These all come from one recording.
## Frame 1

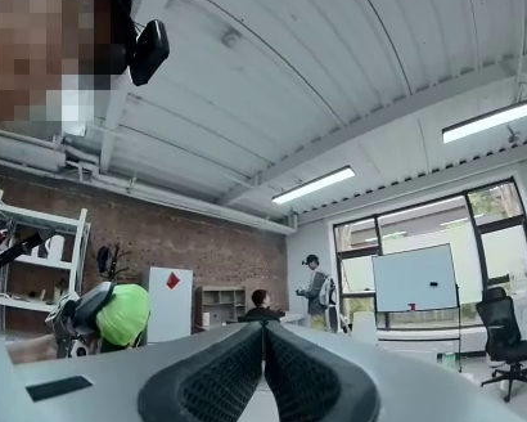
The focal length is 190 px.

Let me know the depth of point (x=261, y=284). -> 3.54 m.
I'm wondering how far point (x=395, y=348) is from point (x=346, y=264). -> 1.76 m.
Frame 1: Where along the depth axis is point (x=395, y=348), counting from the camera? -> 2.16 m.
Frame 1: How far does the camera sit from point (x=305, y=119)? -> 1.78 m.
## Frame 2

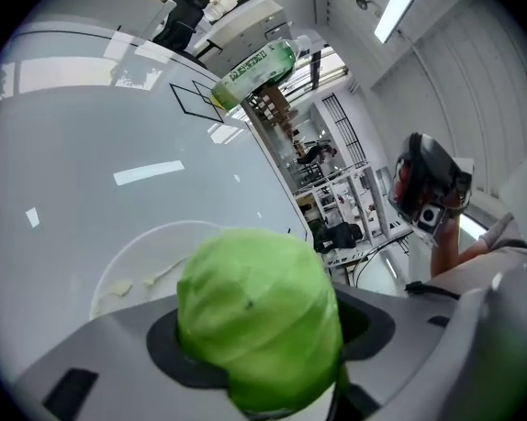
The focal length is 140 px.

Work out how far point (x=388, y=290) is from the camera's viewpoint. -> 3.08 m.
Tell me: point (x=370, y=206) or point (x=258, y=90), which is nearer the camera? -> Point (x=370, y=206).
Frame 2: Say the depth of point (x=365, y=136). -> 4.76 m.
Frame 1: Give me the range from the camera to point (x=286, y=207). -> 3.86 m.
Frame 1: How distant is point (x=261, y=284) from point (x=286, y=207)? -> 1.59 m.
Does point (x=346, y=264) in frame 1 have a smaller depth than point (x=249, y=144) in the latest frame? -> No.
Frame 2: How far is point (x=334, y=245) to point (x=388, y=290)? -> 3.66 m.
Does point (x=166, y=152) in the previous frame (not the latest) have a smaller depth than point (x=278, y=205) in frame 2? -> No.
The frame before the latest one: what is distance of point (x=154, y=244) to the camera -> 2.43 m.
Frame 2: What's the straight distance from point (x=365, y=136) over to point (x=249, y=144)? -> 7.00 m.
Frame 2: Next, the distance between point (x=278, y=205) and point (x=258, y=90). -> 3.97 m.
